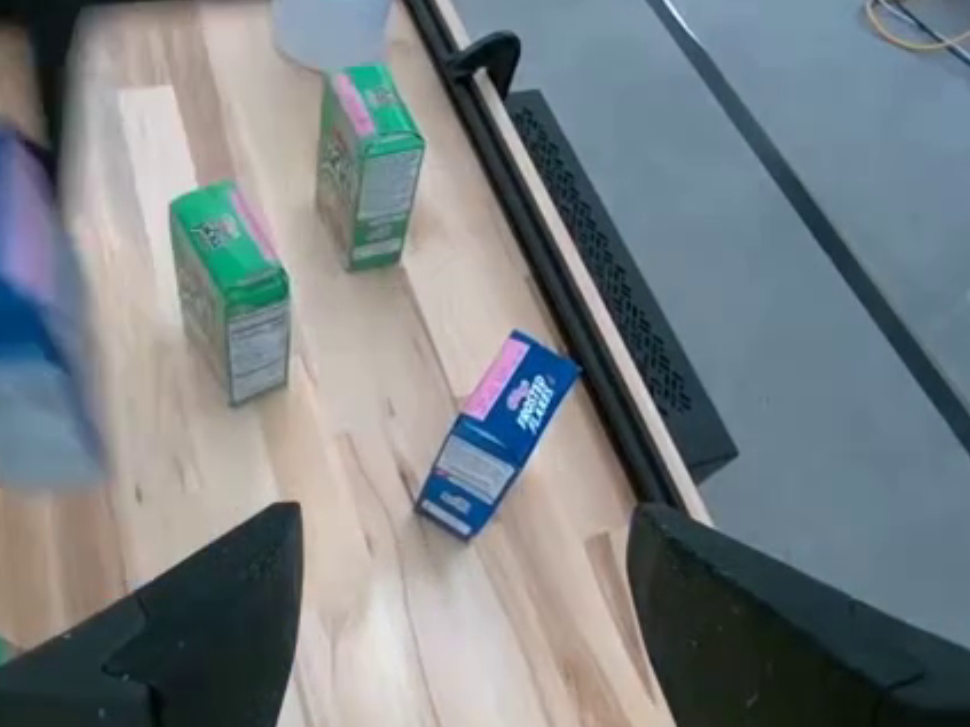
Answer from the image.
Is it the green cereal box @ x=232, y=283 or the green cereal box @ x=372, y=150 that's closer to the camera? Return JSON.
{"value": "green cereal box @ x=232, y=283"}
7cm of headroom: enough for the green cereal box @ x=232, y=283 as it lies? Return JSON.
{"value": false}
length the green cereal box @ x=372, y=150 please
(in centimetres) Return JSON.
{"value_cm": 13.6}
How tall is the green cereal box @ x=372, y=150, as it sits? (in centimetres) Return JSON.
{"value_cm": 12.5}
